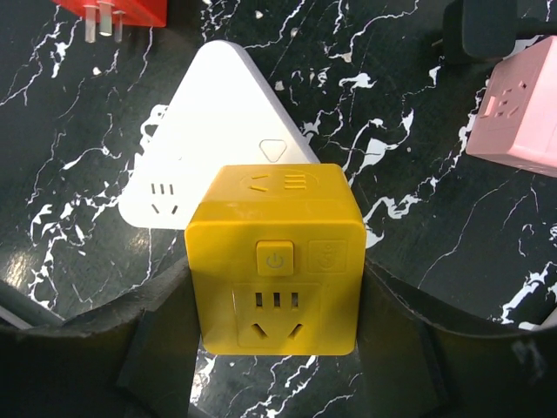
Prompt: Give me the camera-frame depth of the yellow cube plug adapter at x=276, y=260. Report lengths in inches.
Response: Around 4.3 in

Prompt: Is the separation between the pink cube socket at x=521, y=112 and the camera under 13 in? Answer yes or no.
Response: Yes

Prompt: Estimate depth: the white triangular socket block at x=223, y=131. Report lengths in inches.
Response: Around 7.9 in

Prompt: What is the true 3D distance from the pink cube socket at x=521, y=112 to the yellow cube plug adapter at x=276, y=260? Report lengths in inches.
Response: Around 6.0 in

